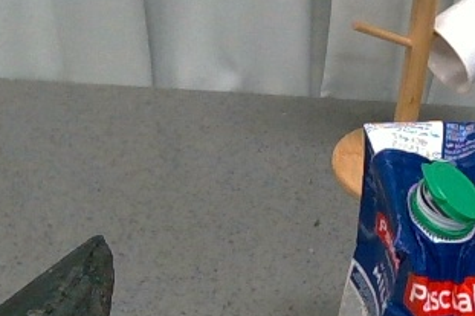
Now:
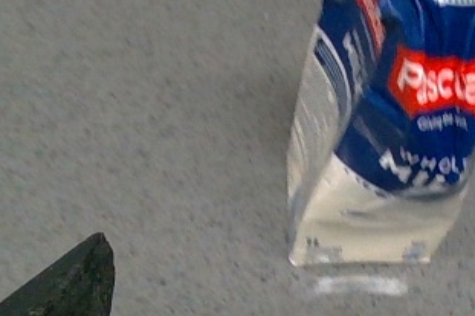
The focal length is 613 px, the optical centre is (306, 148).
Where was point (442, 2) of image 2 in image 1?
[437, 242]
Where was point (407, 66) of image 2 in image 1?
[415, 286]
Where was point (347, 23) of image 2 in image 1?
[375, 256]
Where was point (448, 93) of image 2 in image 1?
[446, 306]
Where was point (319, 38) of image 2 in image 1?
[355, 268]
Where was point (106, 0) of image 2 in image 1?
[182, 236]
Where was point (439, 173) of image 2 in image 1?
out of view
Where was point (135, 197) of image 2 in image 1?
out of view
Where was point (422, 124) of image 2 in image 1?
out of view
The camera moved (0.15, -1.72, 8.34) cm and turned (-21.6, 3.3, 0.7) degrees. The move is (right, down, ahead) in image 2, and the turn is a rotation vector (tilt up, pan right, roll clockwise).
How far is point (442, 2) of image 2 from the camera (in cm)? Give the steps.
Match in image 1: (437, 242)
Lens distortion: small
With the camera's turn undone = (437, 242) rotated by (21.6, -3.3, -0.7) degrees = (401, 7)
Parallax in x = 401 - 442 = -41 px
Pixels from centre = 401 - 306 = 95 px
Depth = (focal length × move right - pixels from centre × move ahead) / parallax = (613 × 0.15 - 95 × 8.34) / (-41) = (91.95 - 792.3) / (-41) = -700.35 / (-41) = 17.1 cm
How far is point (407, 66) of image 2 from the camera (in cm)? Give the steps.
Match in image 1: (415, 286)
Lens distortion: small
With the camera's turn undone = (415, 286) rotated by (21.6, -3.3, -0.7) degrees = (378, 51)
Parallax in x = 378 - 407 = -29 px
Pixels from centre = 378 - 306 = 72 px
Depth = (focal length × move right - pixels from centre × move ahead) / parallax = (613 × 0.15 - 72 × 8.34) / (-29) = (91.95 - 600.48) / (-29) = -508.53 / (-29) = 17.5 cm
